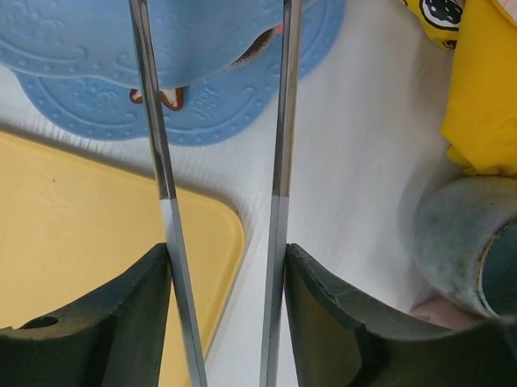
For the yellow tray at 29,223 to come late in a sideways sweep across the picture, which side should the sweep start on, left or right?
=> right
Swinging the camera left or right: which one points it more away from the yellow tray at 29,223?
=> right
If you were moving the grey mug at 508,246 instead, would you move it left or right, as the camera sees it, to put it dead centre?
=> left
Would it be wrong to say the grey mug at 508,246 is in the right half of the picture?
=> no
